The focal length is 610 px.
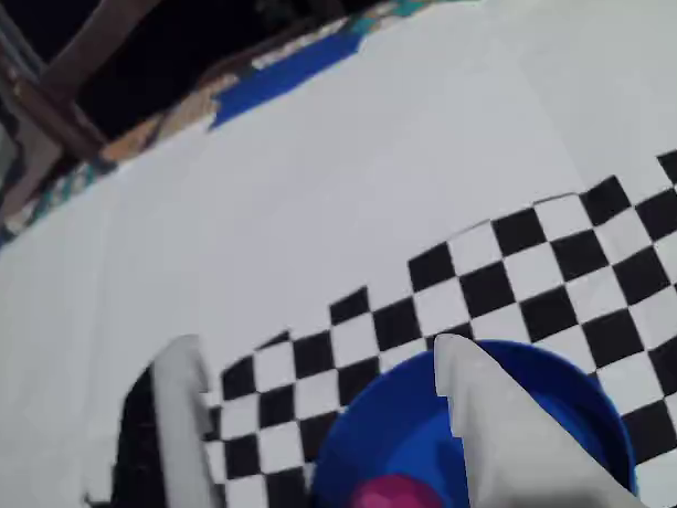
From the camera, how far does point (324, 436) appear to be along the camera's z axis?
0.234 metres

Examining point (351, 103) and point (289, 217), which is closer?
point (289, 217)

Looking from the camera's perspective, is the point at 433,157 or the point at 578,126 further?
the point at 433,157

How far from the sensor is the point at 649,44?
0.860ft

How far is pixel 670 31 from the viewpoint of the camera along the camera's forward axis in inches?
10.24

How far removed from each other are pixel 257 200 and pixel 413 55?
126 mm

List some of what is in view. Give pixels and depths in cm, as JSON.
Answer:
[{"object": "pink ball", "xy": [393, 498], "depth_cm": 17.3}, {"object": "round blue box", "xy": [561, 381], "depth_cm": 17.6}, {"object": "white table", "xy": [351, 177], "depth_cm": 30.9}]

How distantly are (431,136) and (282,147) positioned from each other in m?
0.097

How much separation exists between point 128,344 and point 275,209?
11.7 centimetres

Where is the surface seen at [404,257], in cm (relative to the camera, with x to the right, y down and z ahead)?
(2.9, 0.2, 26.3)

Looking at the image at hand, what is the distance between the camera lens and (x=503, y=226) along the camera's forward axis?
245mm

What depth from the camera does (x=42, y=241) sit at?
0.467 metres

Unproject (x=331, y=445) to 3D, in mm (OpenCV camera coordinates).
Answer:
(-3, 62, 187)

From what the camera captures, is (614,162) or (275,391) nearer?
(614,162)

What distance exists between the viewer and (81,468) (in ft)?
0.969

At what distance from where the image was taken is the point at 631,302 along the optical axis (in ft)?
0.655

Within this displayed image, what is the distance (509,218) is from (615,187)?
0.048 metres

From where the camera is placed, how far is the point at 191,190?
14.88 inches
